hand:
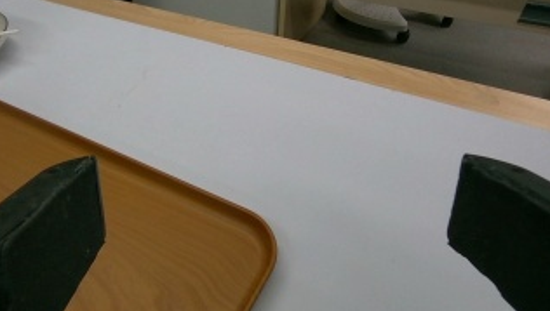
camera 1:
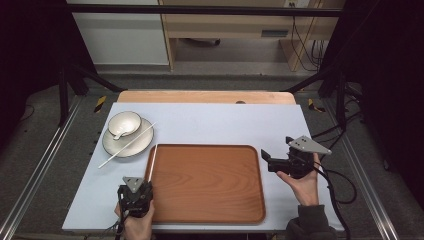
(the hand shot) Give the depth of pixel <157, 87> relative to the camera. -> 38.1 cm.
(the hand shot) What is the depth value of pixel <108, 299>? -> 21.2 cm.
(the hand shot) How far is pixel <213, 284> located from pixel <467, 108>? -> 32.7 cm.
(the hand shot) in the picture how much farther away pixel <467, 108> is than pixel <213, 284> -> 18.7 cm.
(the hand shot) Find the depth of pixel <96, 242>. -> 8.3 cm.
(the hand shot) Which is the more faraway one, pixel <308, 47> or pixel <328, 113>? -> Pixel <308, 47>.
